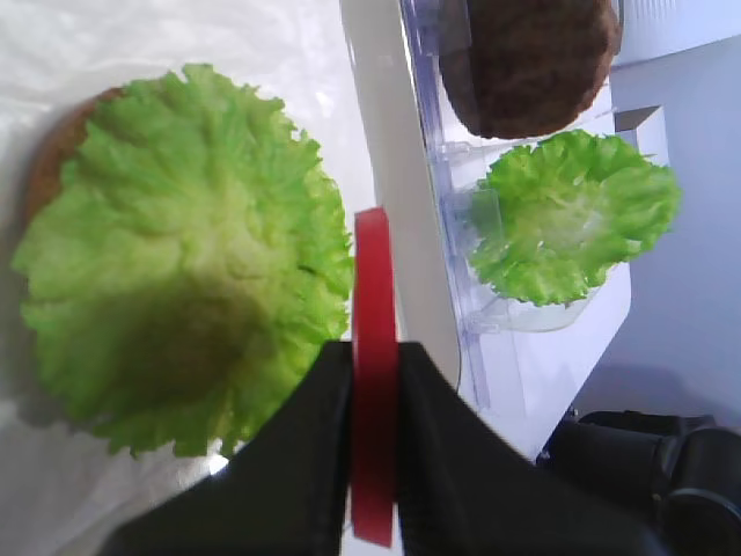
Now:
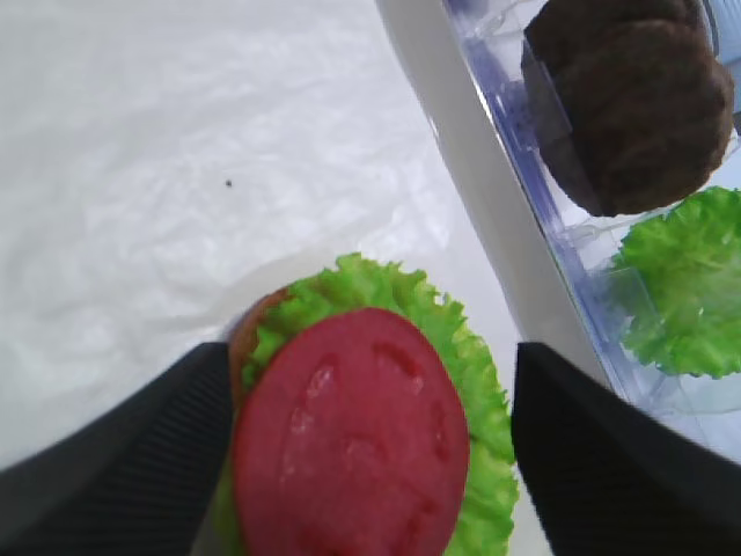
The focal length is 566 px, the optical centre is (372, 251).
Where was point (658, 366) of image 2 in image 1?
[492, 287]
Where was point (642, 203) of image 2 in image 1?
[516, 129]
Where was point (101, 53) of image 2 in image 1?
out of view
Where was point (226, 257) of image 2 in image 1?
[85, 40]
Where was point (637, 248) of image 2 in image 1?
[501, 175]
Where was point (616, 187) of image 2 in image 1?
[498, 109]
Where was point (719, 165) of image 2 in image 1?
[589, 106]
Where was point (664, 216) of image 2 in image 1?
[531, 148]
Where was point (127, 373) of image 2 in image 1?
out of view
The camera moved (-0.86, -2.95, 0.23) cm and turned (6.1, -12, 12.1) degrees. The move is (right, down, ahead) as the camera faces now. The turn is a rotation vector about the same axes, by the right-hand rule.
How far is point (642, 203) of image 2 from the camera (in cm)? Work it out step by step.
Same point in image 1: (516, 129)
Lens distortion: small
Without the rotation = (516, 129) rotated by (-6.1, 12, -12.1) degrees = (621, 142)
Parallax in y = 142 - 203 = -61 px
Pixels from centre = 142 - 251 = -109 px
Depth = (focal length * move down - pixels from centre * move ahead) / parallax = (566 * (-2.95) - (-109) * 0.23) / (-61) = (-1669.7 - (-25.07)) / (-61) = -1644.63 / (-61) = 27.0 cm
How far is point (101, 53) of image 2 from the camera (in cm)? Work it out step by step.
Same point in image 1: out of view, so can't triangulate
Estimated depth ~ 17.6 cm
